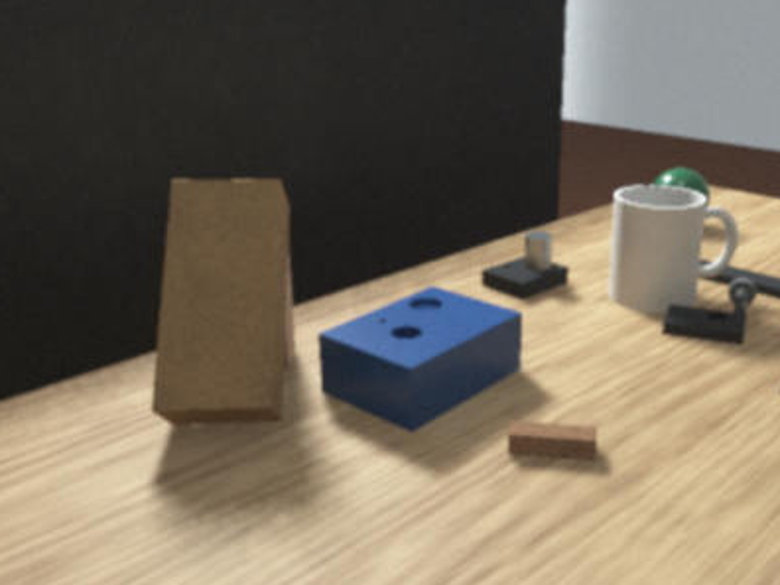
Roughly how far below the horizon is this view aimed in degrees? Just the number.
21

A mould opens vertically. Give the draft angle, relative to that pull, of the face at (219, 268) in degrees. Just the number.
40

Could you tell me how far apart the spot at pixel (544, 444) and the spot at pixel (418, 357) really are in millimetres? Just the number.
98

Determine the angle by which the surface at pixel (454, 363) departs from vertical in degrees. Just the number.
0

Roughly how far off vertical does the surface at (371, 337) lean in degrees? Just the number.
90

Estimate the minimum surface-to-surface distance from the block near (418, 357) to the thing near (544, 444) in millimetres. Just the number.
54

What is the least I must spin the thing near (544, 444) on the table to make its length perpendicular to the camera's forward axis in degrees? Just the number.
13

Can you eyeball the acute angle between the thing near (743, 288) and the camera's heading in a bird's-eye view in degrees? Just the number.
25

